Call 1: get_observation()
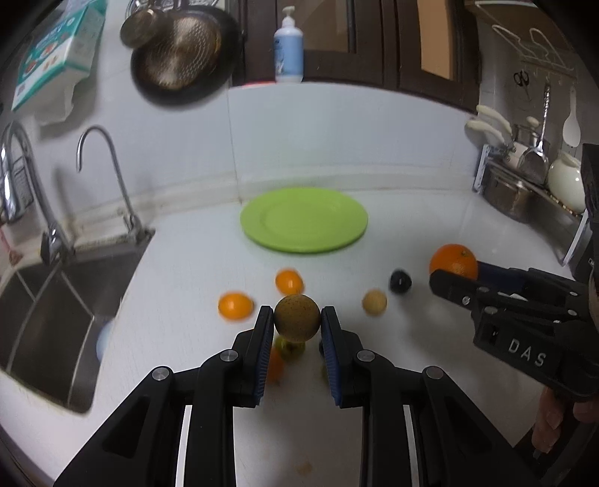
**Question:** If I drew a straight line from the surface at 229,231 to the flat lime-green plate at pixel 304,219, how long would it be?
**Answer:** 13.1 centimetres

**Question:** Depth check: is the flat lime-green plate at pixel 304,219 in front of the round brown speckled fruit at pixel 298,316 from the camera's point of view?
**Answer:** no

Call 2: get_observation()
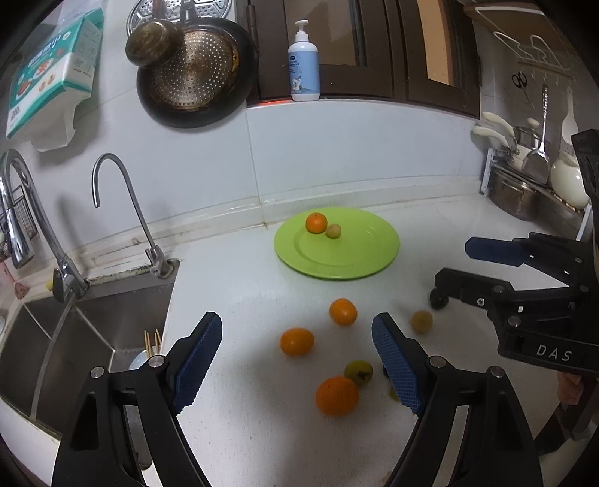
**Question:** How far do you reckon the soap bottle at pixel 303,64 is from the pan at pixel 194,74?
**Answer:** 20.3 centimetres

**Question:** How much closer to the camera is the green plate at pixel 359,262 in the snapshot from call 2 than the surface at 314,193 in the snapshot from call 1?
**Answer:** 11.0 centimetres

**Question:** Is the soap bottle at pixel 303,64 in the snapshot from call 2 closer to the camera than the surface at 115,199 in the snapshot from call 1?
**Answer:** yes

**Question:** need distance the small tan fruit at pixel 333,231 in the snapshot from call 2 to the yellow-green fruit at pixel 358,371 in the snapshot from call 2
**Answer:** 26.1 centimetres

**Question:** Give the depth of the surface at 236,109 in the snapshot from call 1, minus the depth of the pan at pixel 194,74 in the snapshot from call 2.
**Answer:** 11.2 centimetres

